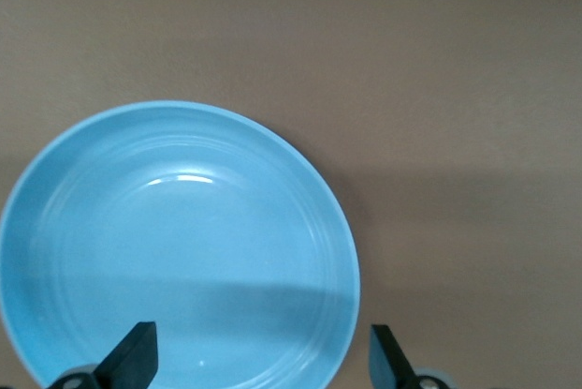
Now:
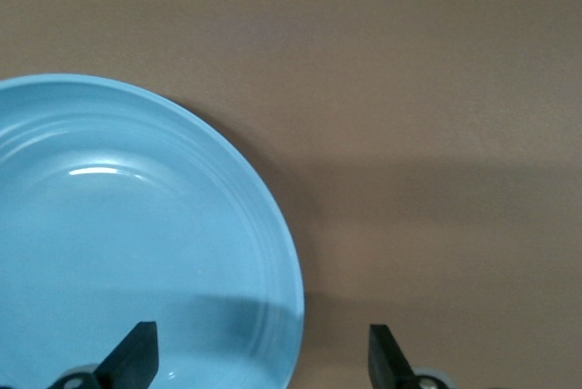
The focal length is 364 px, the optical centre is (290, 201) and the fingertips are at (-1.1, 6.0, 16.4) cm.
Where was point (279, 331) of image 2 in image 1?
[334, 314]
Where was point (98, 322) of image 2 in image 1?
[178, 307]
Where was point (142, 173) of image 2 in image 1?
[219, 180]
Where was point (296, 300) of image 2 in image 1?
[353, 286]
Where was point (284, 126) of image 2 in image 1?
[339, 139]
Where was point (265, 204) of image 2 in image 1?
[327, 205]
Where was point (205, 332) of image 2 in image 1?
[268, 315]
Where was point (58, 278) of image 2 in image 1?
[145, 270]
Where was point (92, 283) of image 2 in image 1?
[173, 273]
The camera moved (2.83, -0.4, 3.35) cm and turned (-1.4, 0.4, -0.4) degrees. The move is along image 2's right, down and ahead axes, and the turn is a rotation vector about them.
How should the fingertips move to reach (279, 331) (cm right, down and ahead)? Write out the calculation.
In image 1: (334, 314)
Lens distortion: small
Without the rotation = (334, 314) rotated by (1.4, -0.4, 0.4) degrees = (330, 305)
Shift in x = 330 - 279 = 51 px
Pixels from centre = 330 - 290 = 40 px
Depth = (focal length * move right - pixels from centre * move ahead) / shift = (364 * 2.83 - 40 * 3.35) / 51 = (1030.12 - 134) / 51 = 896.12 / 51 = 17.6 cm
Right of the camera = (x - centre x) * depth / focal length = (279 - 290) * 17.6 / 364 = -0.5 cm
Down from the camera = (y - centre y) * depth / focal length = (331 - 201) * 17.6 / 364 = 6.3 cm
Offset = (right, down, depth) - fingertips = (-0.5, 6.3, 17.6) - (-1.1, 6.0, 16.4) = (0.6, 0.3, 1.2) cm
Would the fingertips close on that exact spot? maybe
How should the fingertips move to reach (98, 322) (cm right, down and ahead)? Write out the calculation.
In image 1: (178, 307)
Lens distortion: small
Without the rotation = (178, 307) rotated by (1.4, -0.4, 0.4) degrees = (175, 297)
Shift in x = 175 - 98 = 77 px
Pixels from centre = 175 - 290 = -115 px
Depth = (focal length * move right - pixels from centre * move ahead) / shift = (364 * 2.83 - (-115) * 3.35) / 77 = (1030.12 - (-385.25)) / 77 = 1415.37 / 77 = 18.4 cm
Right of the camera = (x - centre x) * depth / focal length = (98 - 290) * 18.4 / 364 = -9.7 cm
Down from the camera = (y - centre y) * depth / focal length = (322 - 201) * 18.4 / 364 = 6.1 cm
Offset = (right, down, depth) - fingertips = (-9.7, 6.1, 18.4) - (-1.1, 6.0, 16.4) = (-8.6, 0.1, 2.0) cm
Would the fingertips close on that exact spot? no
